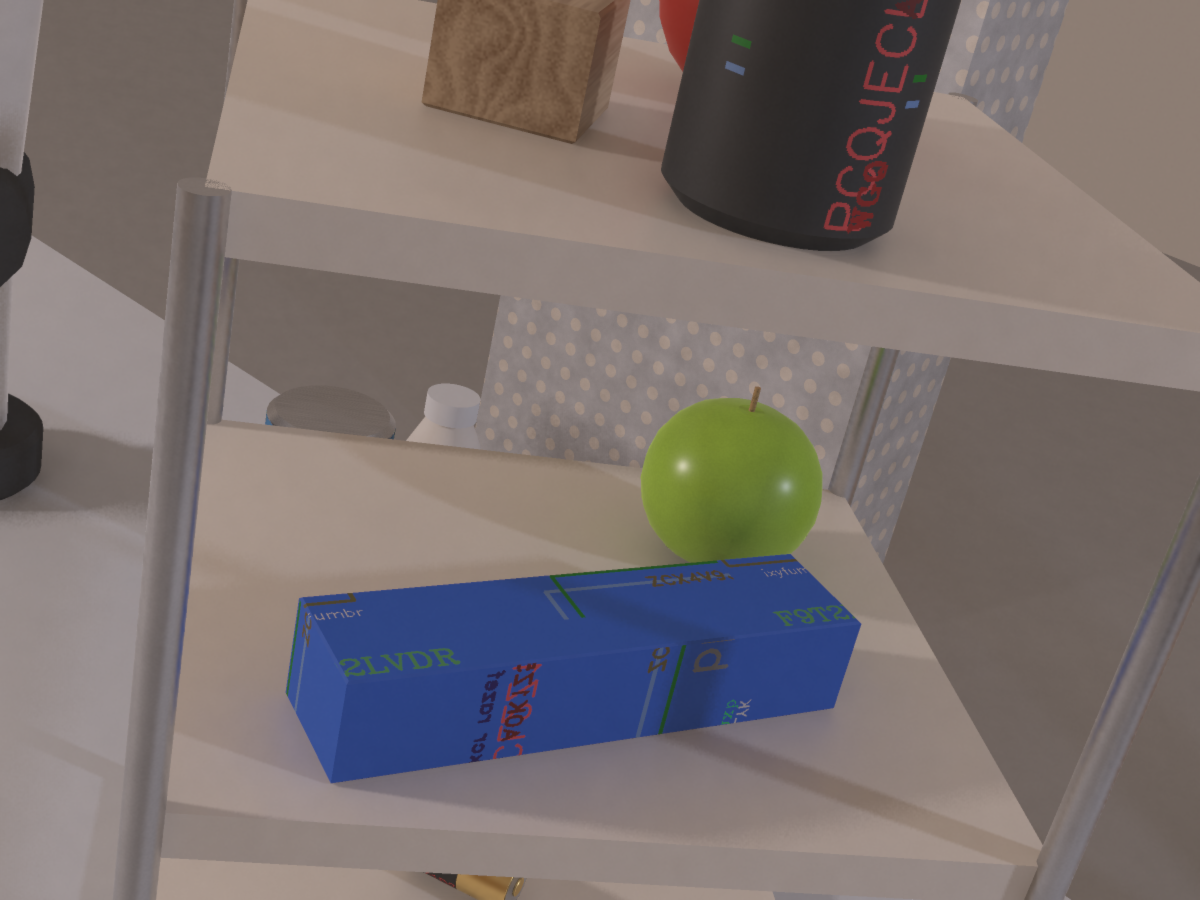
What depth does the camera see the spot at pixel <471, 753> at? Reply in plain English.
From the lens, the spot at pixel <471, 753> is about 49.8 centimetres away.
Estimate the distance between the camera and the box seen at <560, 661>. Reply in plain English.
The box seen at <560, 661> appears at a camera distance of 49.6 centimetres.
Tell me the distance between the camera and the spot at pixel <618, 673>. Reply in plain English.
The camera sees the spot at pixel <618, 673> at a depth of 51.0 centimetres.
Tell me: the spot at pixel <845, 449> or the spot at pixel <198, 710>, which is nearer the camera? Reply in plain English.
Looking at the spot at pixel <845, 449> and the spot at pixel <198, 710>, the camera sits closer to the spot at pixel <198, 710>.
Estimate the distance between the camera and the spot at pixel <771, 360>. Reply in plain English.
The range from the camera to the spot at pixel <771, 360> is 228.5 centimetres.
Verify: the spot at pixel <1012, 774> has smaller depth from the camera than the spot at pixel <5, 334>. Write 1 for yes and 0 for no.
0
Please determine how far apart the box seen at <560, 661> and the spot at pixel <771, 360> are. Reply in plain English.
The spot at pixel <771, 360> lies at a distance from the box seen at <560, 661> of about 181.8 centimetres.
